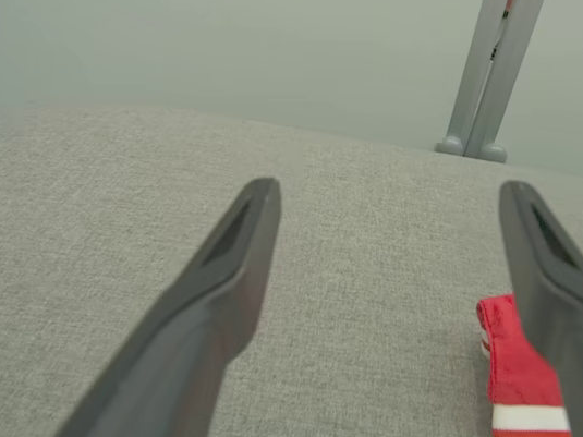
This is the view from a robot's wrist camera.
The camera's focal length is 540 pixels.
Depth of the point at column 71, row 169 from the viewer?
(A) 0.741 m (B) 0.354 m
B
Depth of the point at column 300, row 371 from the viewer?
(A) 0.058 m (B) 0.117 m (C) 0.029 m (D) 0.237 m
D
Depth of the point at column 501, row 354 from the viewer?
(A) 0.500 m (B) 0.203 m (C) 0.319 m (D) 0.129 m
B
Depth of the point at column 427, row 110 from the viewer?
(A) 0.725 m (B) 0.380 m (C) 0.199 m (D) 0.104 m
A
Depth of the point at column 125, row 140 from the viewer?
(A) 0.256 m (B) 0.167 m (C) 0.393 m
C
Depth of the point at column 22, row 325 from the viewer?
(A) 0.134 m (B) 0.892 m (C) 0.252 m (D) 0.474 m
C
